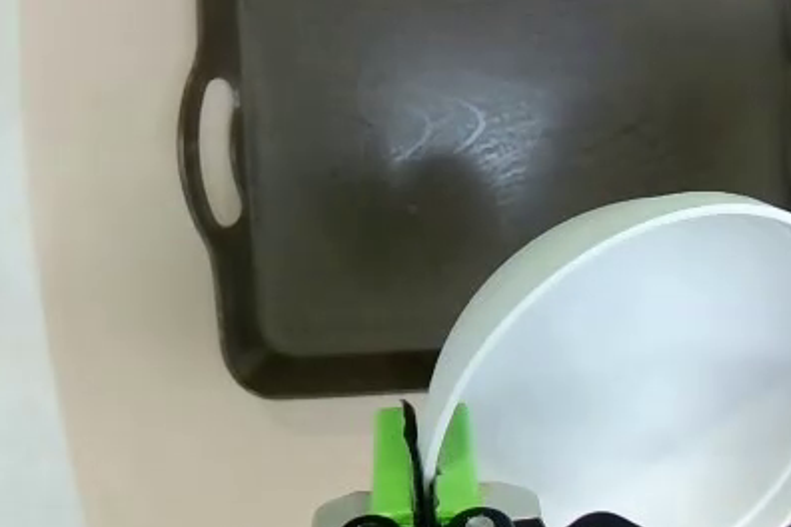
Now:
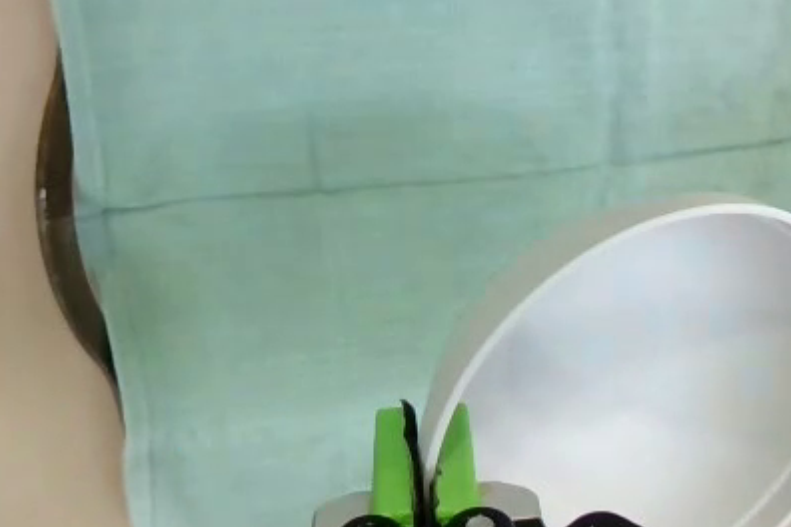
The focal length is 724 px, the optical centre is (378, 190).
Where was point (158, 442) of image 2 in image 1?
[203, 314]
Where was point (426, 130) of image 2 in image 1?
[381, 106]
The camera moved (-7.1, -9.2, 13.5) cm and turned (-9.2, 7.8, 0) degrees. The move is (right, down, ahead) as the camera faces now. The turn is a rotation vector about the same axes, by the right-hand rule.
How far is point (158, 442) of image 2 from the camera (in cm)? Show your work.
Same point in image 1: (203, 314)
Lens distortion: too large to triangulate
Estimated depth ≈ 26.5 cm
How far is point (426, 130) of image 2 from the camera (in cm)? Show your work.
Same point in image 1: (381, 106)
Lens distortion: small
With the camera's turn undone = (381, 106) rotated by (9.2, -7.8, 0) degrees = (280, -17)
Disparity in y = -17 - 130 = -147 px
Pixels from centre = -17 - 190 = -207 px
Depth = (focal length × move down - pixels from centre × move ahead) / disparity = (724 × (-9.2) - (-207) × 13.5) / (-147) = (-6660.8 - (-2794.5)) / (-147) = -3866.3 / (-147) = 26.3 cm
